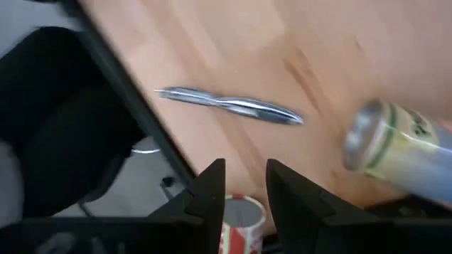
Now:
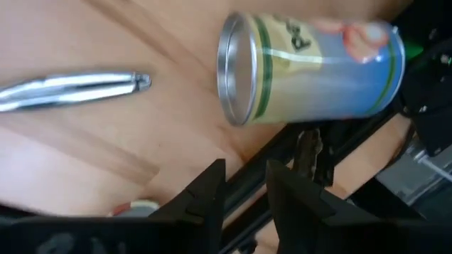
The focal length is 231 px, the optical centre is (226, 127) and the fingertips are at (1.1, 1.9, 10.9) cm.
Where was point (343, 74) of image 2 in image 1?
out of view
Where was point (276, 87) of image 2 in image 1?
[391, 154]
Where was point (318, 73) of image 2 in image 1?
[430, 156]
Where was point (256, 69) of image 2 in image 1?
[380, 137]
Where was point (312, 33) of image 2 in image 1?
[434, 128]
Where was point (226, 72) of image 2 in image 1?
[356, 134]
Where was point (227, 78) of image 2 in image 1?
[355, 139]
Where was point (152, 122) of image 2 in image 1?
[288, 148]
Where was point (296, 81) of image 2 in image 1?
[409, 155]
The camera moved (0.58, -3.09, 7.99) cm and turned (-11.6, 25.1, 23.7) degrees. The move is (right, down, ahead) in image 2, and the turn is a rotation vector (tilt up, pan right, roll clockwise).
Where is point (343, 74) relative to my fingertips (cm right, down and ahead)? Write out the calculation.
Same point in image 1: out of view, so can't triangulate
Estimated depth ≈ 11.9 cm
Right of the camera = (x - centre x) × depth / focal length = (343 - 226) × 11.9 / 231 = 6.0 cm
Down from the camera = (y - centre y) × depth / focal length = (74 - 127) × 11.9 / 231 = -2.7 cm
Offset = (right, down, depth) - fingertips = (6.0, -2.7, 11.9) - (1.1, 1.9, 10.9) = (4.9, -4.6, 1.0) cm
Between the fingers? no
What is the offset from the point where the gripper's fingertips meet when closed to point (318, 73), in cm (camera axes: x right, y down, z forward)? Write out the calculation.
Same point in image 1: (430, 156)
Lens distortion: small
With the camera's turn undone = (430, 156) rotated by (11.6, -25.1, -23.7) degrees = (286, 59)
Parallax in x = 286 - 318 = -32 px
Pixels from centre = 286 - 226 = 60 px
Depth = (focal length × move right - pixels from centre × move ahead) / parallax = (231 × 0.58 - 60 × 7.99) / (-32) = (133.98 - 479.4) / (-32) = -345.42 / (-32) = 10.8 cm
Right of the camera = (x - centre x) × depth / focal length = (318 - 226) × 10.8 / 231 = 4.3 cm
Down from the camera = (y - centre y) × depth / focal length = (73 - 127) × 10.8 / 231 = -2.5 cm
Offset = (right, down, depth) - fingertips = (4.3, -2.5, 10.8) - (1.1, 1.9, 10.9) = (3.2, -4.4, -0.1) cm
Between the fingers? no
